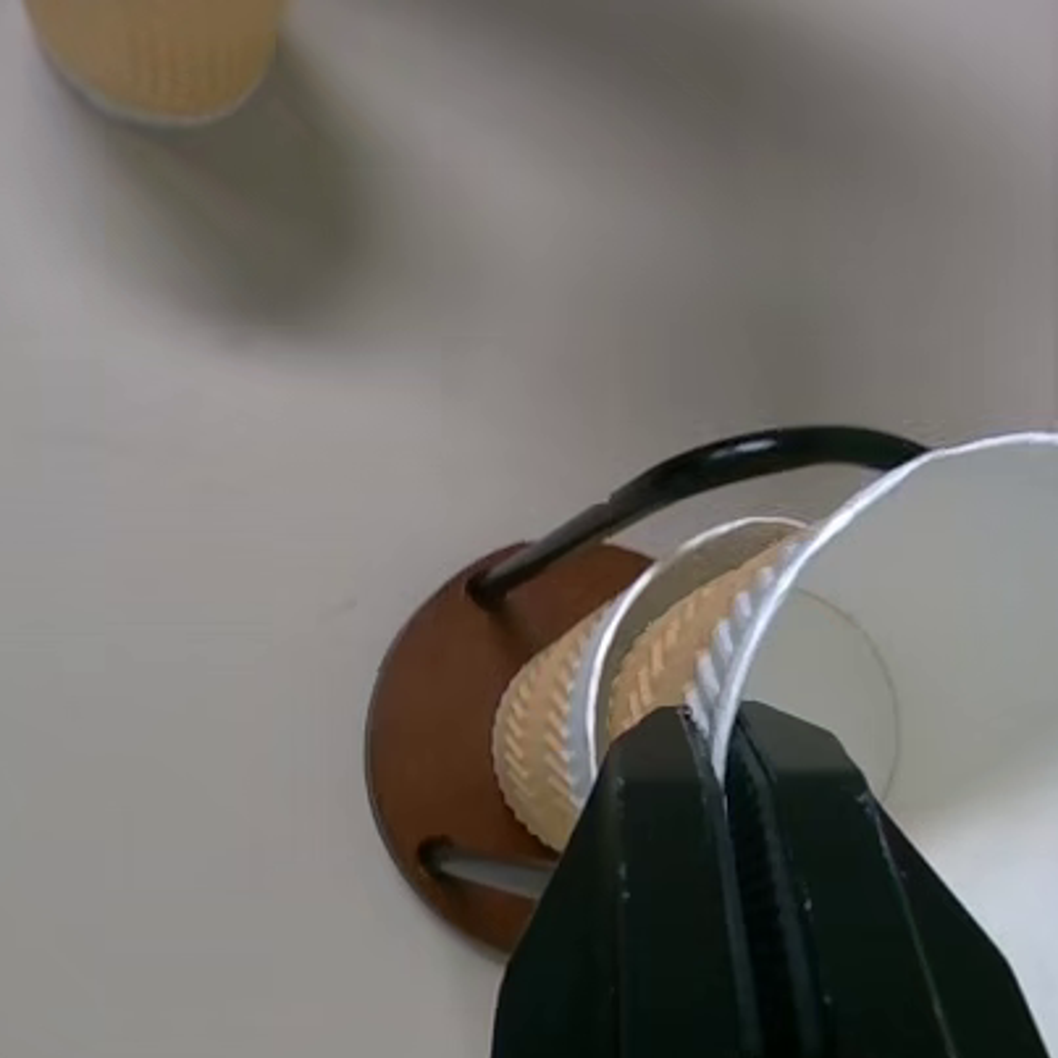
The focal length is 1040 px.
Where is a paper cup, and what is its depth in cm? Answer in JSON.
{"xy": [150, 59], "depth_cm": 22.3}
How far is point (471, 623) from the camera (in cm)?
25.7
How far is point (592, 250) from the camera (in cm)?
29.1
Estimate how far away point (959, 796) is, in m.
0.148
